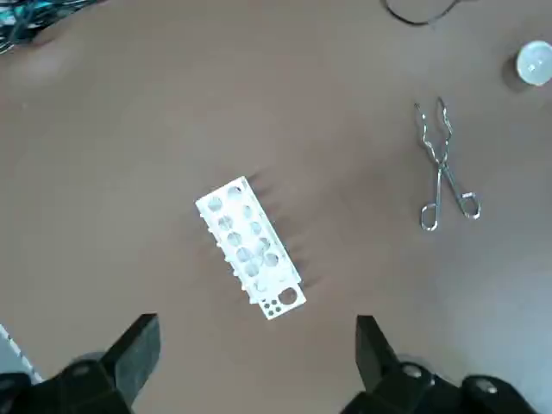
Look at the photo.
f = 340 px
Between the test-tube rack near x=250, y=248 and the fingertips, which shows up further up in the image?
The test-tube rack near x=250, y=248.
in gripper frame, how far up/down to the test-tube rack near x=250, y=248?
Down 5.3 centimeters.
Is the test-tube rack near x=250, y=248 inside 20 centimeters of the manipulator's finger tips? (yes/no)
No.
